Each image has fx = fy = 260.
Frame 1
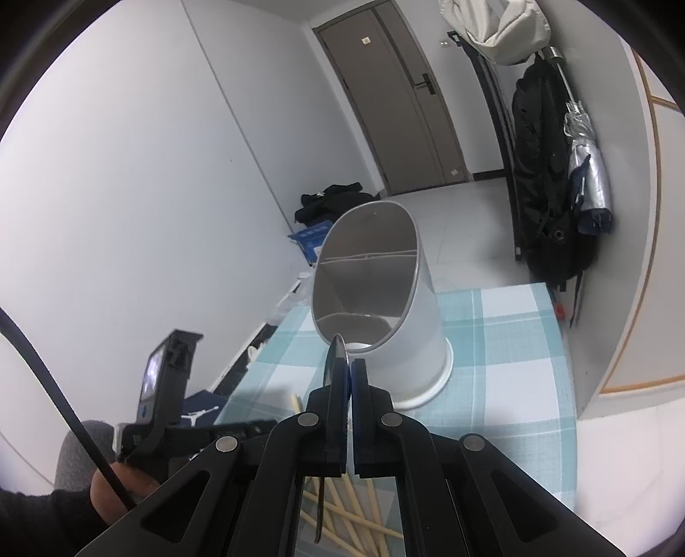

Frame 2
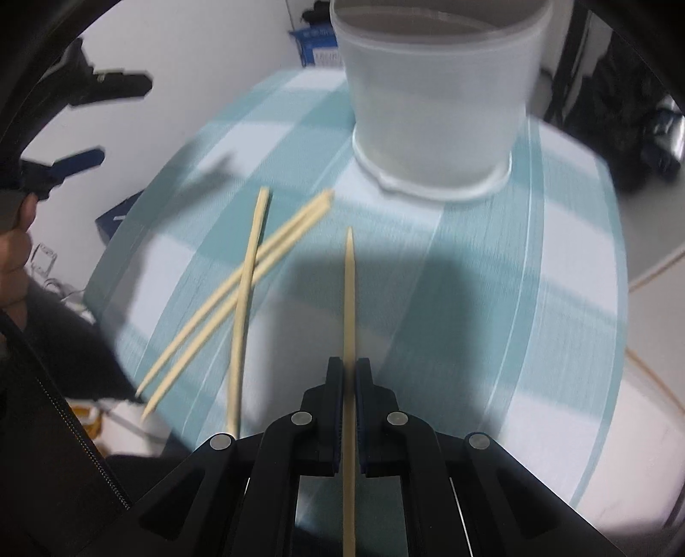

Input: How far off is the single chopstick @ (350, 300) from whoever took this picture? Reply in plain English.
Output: The single chopstick @ (350, 300) is at a depth of 0.5 ft.
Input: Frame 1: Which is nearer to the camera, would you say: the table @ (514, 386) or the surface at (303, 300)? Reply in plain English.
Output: Between the surface at (303, 300) and the table @ (514, 386), the nearer to the camera turns out to be the table @ (514, 386).
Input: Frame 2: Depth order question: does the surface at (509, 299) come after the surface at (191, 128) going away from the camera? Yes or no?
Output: no
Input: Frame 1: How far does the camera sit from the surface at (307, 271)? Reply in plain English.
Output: The surface at (307, 271) is at a depth of 4.8 ft.
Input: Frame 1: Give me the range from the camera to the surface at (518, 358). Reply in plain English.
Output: The camera sees the surface at (518, 358) at a depth of 0.8 ft.
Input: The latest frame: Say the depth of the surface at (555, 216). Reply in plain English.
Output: The camera's distance to the surface at (555, 216) comes out to 0.5 ft.
